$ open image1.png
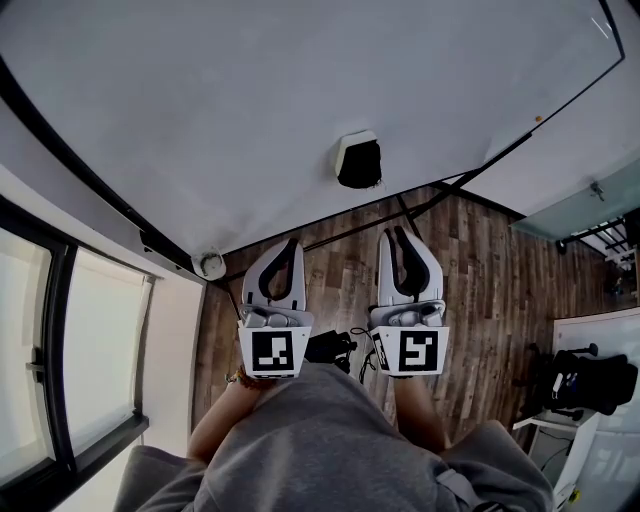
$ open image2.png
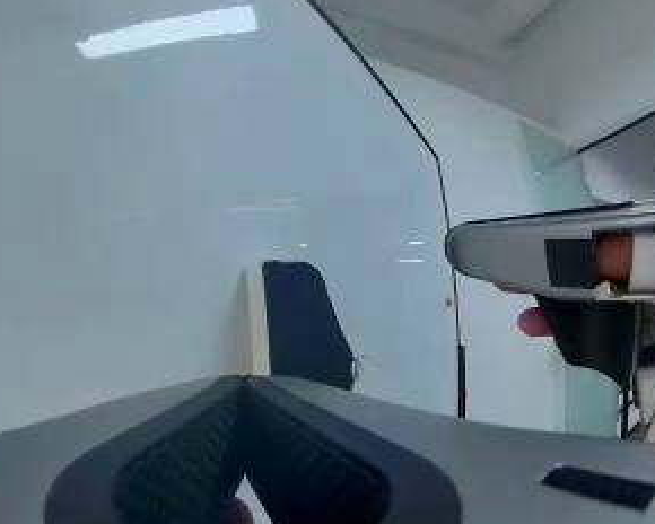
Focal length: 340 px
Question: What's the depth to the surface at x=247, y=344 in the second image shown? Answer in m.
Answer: 0.28

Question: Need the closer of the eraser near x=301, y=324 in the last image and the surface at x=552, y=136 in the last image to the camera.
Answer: eraser near x=301, y=324 in the last image

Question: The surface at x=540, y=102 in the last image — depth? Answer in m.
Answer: 2.42

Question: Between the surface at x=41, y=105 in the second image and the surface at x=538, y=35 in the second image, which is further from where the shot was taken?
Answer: surface at x=538, y=35 in the second image

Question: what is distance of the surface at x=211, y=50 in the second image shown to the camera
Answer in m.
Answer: 0.26

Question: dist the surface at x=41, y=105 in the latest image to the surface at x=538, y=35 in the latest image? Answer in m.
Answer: 3.25

